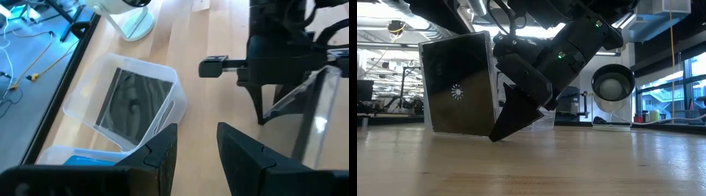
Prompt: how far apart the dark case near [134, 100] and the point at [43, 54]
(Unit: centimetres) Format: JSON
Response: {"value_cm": 299.4}

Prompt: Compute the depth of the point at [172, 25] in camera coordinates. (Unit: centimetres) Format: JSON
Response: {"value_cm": 44.9}

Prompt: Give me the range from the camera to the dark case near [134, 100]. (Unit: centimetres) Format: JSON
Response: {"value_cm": 36.3}

